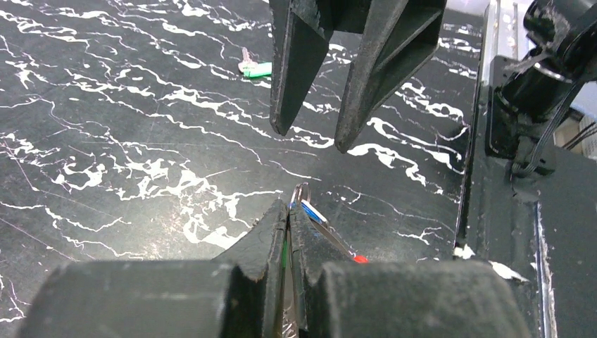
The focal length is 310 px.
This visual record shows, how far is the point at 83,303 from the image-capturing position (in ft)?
0.10

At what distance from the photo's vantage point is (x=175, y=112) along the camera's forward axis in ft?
1.08

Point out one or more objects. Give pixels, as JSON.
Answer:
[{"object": "blue key", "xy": [313, 213]}]

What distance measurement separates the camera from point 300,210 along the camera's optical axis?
12.6 cm

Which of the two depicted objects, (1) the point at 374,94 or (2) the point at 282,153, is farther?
(2) the point at 282,153

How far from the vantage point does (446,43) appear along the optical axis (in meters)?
0.45

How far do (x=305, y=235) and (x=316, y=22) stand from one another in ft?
0.37

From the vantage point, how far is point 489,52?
44.9cm

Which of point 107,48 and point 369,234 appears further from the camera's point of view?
point 107,48

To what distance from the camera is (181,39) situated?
0.41 meters

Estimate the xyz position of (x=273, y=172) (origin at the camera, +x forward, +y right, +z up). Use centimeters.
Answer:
(29.2, -1.9, -0.1)

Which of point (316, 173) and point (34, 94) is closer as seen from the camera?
point (316, 173)

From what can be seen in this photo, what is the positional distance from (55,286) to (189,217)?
237 millimetres

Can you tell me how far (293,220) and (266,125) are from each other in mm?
224

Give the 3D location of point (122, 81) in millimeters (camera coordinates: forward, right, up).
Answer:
(352, -198, 106)

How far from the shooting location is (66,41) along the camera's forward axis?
386 millimetres

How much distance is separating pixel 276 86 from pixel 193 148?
7.12 inches

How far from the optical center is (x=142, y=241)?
0.798 ft
